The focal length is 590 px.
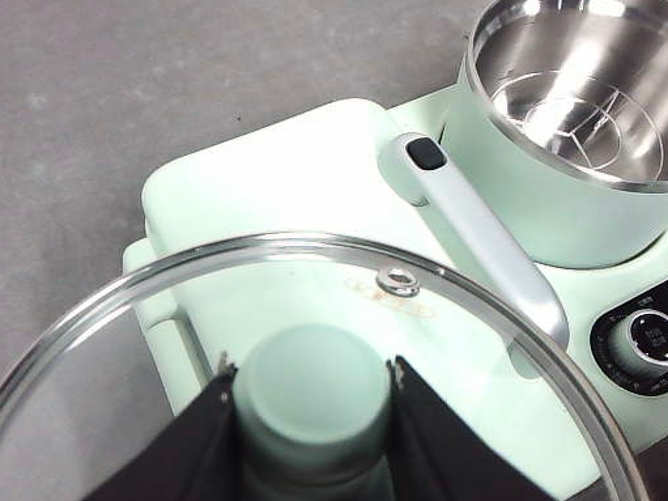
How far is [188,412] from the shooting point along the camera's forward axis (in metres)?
0.097

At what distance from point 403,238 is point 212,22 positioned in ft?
1.074

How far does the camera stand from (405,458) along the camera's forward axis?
0.092 m

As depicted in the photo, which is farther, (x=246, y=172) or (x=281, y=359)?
(x=246, y=172)

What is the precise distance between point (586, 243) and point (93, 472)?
30.3 cm

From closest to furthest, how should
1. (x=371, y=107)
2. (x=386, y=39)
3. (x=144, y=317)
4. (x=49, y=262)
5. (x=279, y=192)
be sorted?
(x=144, y=317)
(x=279, y=192)
(x=371, y=107)
(x=49, y=262)
(x=386, y=39)

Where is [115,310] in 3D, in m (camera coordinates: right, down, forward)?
(-0.062, 0.017, 0.167)

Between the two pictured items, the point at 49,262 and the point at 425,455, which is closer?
the point at 425,455

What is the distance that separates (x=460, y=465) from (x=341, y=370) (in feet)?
0.106

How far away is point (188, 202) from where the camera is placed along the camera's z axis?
33.7cm

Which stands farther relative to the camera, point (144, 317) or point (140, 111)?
point (140, 111)

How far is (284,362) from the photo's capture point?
0.109 m

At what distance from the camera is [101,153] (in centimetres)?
45.8

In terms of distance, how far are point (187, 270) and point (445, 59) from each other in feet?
1.374

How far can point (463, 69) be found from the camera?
0.333 m

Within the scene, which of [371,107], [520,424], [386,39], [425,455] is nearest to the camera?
[425,455]

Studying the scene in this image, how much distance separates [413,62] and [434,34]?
42 mm

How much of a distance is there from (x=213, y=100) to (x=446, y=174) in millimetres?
259

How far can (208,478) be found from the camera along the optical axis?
84 mm

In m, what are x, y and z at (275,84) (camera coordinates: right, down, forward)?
(-0.050, -0.142, 0.505)

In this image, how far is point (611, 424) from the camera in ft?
0.498

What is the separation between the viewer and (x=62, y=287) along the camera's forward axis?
40.0 cm

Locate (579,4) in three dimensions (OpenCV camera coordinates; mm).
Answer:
(151, -152, 370)
